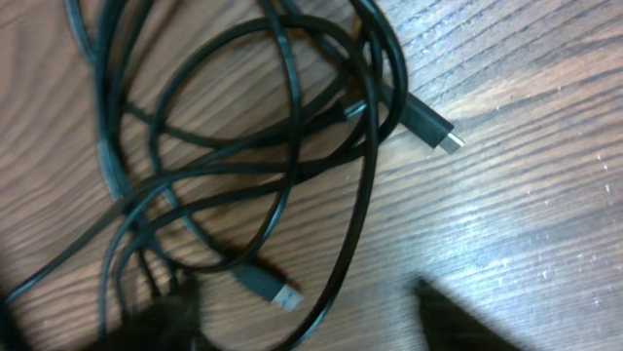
> Which of the point at (161, 77) and the point at (496, 14) is at the front, depth-wise?
The point at (496, 14)
> For this image, is the point at (587, 58) less than 29 centimetres away from the camera?
Yes
> For this image, is the point at (494, 132) less than 30 centimetres away from the camera?
Yes
